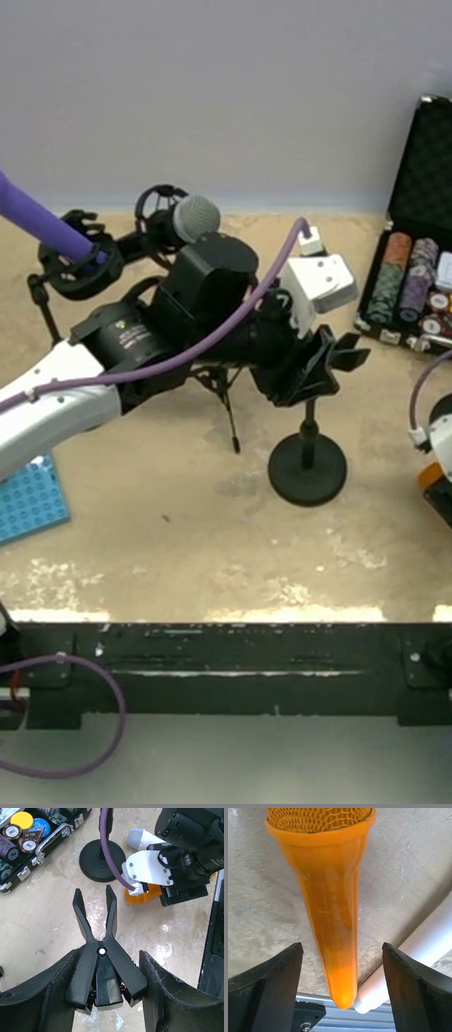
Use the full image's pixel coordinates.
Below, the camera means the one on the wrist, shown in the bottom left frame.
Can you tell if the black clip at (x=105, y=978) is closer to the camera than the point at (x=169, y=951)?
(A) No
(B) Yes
(B) Yes
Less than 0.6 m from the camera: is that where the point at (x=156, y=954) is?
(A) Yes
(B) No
(A) Yes
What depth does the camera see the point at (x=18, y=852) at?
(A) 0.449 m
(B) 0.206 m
(A) 0.449 m
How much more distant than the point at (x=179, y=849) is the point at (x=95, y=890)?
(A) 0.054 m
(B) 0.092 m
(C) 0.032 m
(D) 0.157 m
(D) 0.157 m
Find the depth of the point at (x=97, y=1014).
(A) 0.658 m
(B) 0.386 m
(B) 0.386 m
